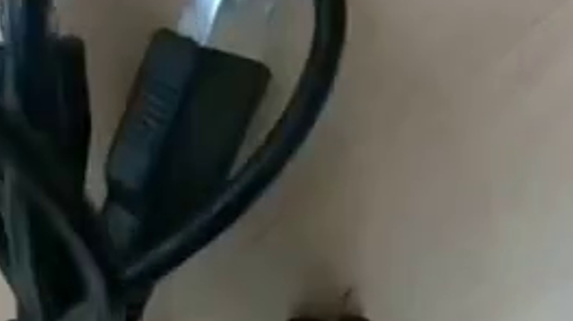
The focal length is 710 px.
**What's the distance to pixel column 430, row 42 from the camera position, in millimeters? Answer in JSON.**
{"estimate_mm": 89}

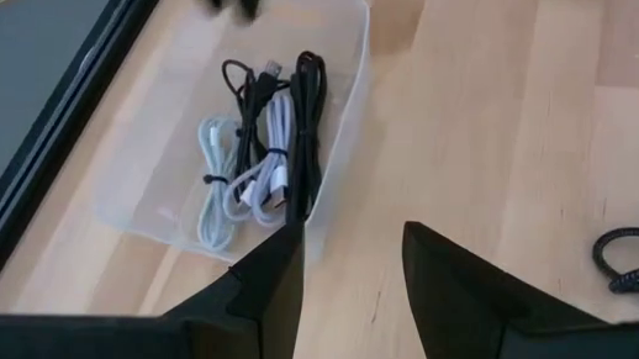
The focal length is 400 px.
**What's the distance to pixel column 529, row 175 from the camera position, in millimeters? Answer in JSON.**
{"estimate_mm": 285}

